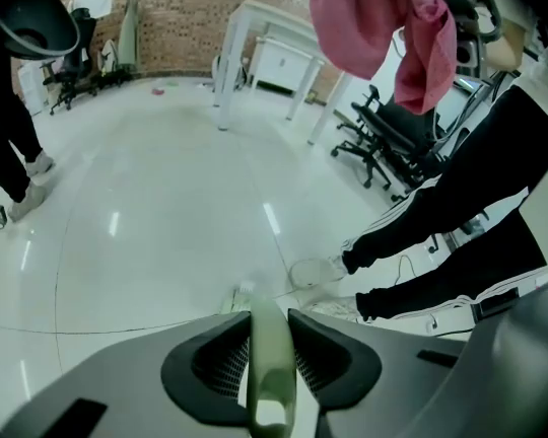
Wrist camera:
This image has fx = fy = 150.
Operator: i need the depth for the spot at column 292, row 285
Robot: The depth is 499 mm.
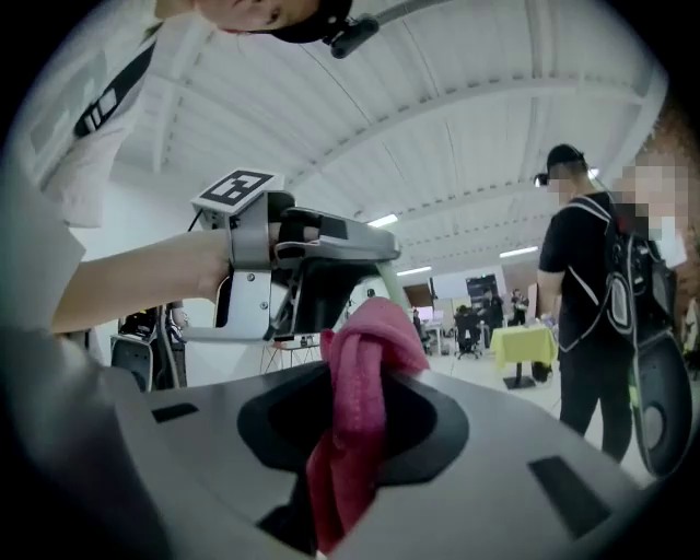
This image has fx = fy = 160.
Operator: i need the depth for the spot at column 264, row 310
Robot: The depth is 104 mm.
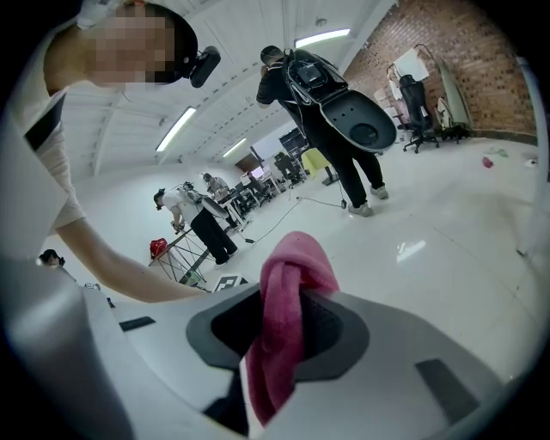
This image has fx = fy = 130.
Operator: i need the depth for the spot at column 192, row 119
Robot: The depth is 2155 mm.
